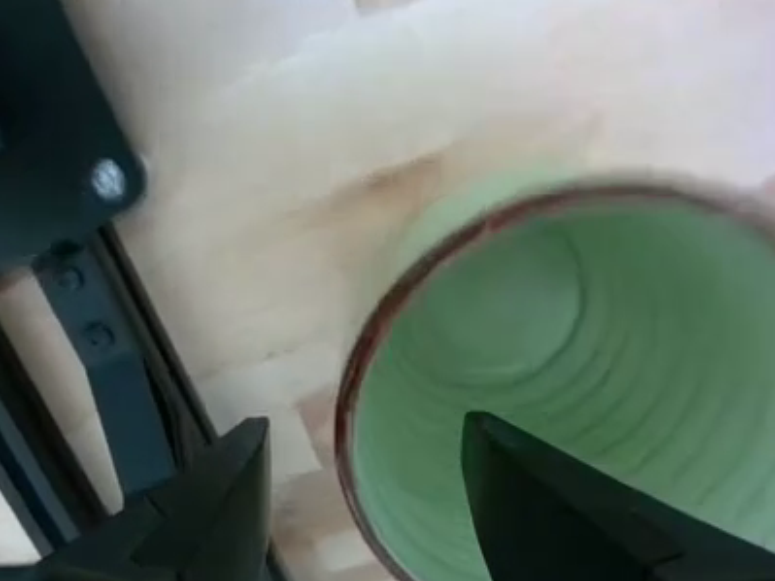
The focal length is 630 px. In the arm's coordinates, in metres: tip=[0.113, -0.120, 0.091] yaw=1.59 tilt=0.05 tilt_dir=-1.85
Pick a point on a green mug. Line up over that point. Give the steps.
Green mug: at (612, 309)
Going straight down, the gripper lands at: (362, 423)
Error right in the image ≈ 0.073 m
Error up in the image ≈ 0.001 m
Image right, in the arm's axes = (cos(yaw), sin(yaw)) = (cos(1.59), sin(1.59)) = (-0.019, 1.000)
Image up, in the arm's axes = (-sin(yaw), cos(yaw)) = (-1.000, -0.019)
Move = error right · image right + error up · image up = 0.073 · (-0.019, 1.000) + 0.001 · (-1.000, -0.019) = (-0.002, 0.073) m
Target = tip + move = (0.113, -0.120) + (-0.002, 0.073) = (0.111, -0.047) m
Distance to move = √((-0.002)² + 0.073²) = 0.073 m
Lined up before moving (within 0.02 m)? 0.073 ≥ 0.02, so no
